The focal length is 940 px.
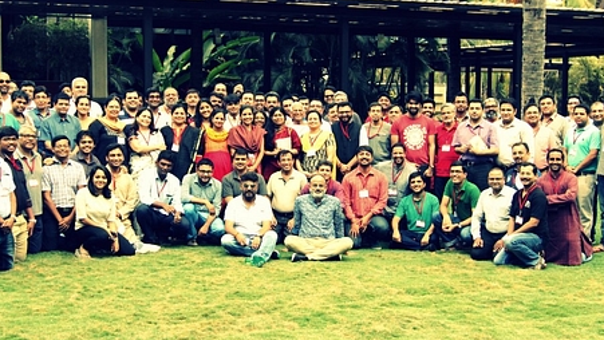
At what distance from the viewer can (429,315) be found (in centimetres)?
719

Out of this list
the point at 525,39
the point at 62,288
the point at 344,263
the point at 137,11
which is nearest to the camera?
the point at 62,288

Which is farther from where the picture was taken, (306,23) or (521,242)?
(306,23)

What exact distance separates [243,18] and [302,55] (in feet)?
14.4

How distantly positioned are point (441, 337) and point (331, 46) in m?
16.8

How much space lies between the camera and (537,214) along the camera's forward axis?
30.2ft

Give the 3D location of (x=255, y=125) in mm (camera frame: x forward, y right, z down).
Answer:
(10553, -529, -506)

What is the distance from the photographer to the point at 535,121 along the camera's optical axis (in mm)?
10619

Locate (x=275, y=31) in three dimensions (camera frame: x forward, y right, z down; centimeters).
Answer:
(2020, -58, -299)

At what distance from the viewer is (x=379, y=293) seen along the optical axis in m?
7.89

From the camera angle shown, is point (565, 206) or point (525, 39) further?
point (525, 39)

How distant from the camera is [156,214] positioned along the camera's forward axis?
1000cm

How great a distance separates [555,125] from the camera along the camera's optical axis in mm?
10759

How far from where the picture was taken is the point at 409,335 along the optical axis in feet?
21.6

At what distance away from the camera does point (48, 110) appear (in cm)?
1016

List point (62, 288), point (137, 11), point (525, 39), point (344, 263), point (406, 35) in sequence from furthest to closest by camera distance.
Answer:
point (406, 35) > point (137, 11) > point (525, 39) > point (344, 263) > point (62, 288)

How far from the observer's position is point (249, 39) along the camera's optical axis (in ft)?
73.3

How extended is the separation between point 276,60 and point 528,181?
46.2 feet

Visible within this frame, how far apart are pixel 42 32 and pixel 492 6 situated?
9111mm

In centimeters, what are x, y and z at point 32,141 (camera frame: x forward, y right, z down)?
(919, -266, -29)

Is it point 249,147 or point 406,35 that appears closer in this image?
point 249,147

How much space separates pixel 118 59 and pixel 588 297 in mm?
17030

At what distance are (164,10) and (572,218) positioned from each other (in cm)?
946
